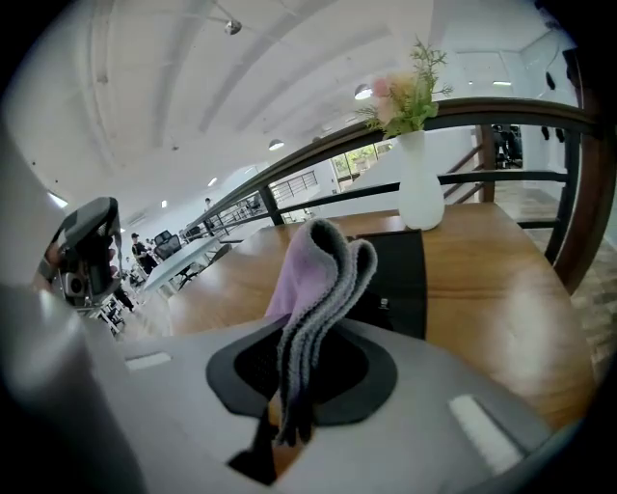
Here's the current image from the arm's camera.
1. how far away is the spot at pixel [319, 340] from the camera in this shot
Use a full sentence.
In this image, the depth of the spot at pixel [319, 340] is roughly 7.5 centimeters.
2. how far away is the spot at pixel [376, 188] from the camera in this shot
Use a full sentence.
In this image, the depth of the spot at pixel [376, 188] is roughly 50.3 centimeters.
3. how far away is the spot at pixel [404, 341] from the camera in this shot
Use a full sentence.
In this image, the depth of the spot at pixel [404, 341] is roughly 6.0 centimeters.
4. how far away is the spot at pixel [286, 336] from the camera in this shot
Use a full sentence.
In this image, the depth of the spot at pixel [286, 336] is roughly 7.4 centimeters.
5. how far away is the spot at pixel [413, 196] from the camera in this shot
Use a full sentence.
In this image, the depth of the spot at pixel [413, 196] is roughly 26.8 centimeters.
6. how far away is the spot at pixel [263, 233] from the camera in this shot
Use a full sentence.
In this image, the depth of the spot at pixel [263, 233] is roughly 72.8 centimeters.
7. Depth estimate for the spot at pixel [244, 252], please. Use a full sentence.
The distance between the camera and the spot at pixel [244, 252] comes out to 57.6 centimeters.
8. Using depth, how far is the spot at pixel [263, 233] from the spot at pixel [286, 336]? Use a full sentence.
The spot at pixel [263, 233] and the spot at pixel [286, 336] sit about 69.5 centimeters from each other.
